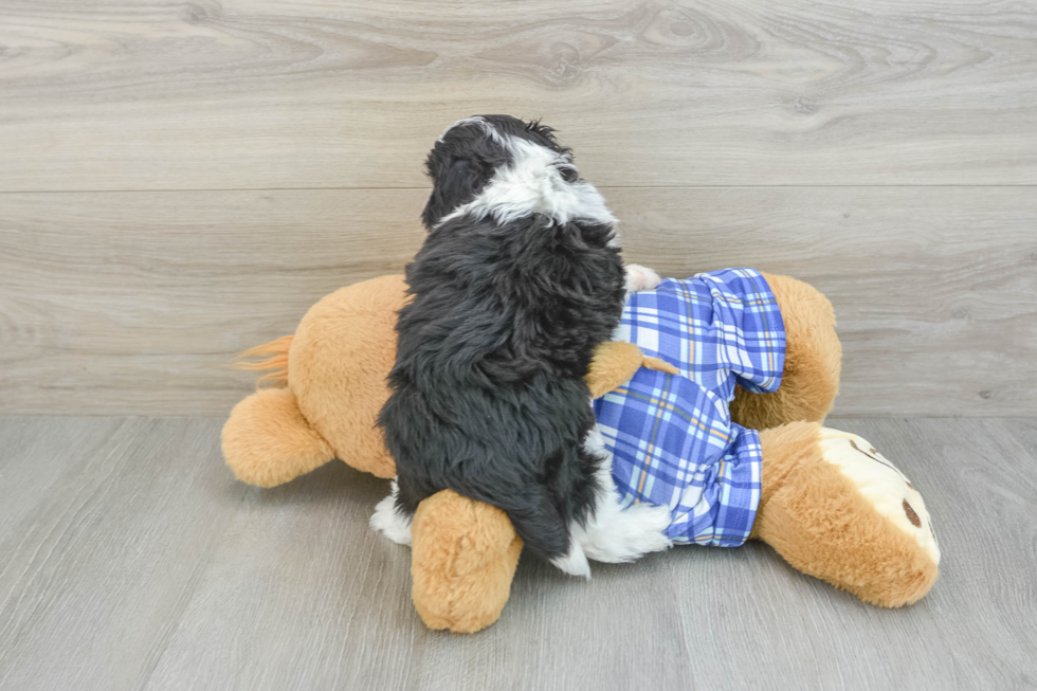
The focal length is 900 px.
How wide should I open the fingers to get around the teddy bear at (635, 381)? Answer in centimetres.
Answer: around 24.9 centimetres
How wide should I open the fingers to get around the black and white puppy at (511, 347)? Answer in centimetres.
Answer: around 17.0 centimetres
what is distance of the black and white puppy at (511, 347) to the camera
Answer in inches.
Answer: around 21.8 inches
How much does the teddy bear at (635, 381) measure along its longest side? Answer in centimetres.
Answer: around 46.0 centimetres
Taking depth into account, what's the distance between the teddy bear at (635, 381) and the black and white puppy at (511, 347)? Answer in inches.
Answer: around 4.2 inches
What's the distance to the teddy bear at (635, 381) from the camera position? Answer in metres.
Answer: around 0.617 metres
